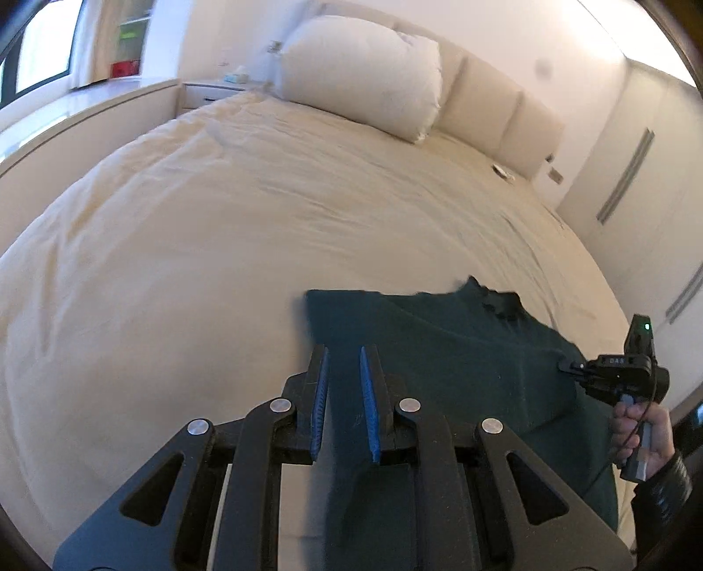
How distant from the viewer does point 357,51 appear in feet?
2.280

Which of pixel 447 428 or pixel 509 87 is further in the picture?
pixel 509 87

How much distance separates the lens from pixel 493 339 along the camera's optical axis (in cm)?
33.9

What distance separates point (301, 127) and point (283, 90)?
27.5 centimetres

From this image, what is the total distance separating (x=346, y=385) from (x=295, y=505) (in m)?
0.120

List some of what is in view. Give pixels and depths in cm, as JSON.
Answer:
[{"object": "padded headboard", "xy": [497, 110], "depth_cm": 129.1}, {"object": "large white pillow", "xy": [365, 75], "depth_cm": 73.4}, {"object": "dark teal knit sweater", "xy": [444, 352], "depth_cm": 29.8}, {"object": "cream bed", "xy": [220, 229], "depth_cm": 32.7}]

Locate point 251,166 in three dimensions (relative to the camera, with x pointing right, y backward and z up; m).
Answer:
(-0.180, -0.466, 0.228)

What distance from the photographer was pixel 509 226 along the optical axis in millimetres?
737

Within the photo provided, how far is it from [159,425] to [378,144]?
36.31 inches

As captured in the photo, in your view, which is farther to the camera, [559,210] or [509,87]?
[559,210]

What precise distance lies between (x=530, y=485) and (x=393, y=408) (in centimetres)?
4.9

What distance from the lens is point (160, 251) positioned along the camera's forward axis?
0.270m

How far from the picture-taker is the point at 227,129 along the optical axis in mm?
561

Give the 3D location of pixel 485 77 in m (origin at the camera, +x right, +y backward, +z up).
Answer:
(0.868, -1.157, 1.293)

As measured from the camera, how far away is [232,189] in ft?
1.297

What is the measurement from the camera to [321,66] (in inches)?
28.00

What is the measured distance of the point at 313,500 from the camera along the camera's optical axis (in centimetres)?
16.5

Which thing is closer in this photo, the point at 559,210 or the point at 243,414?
the point at 243,414
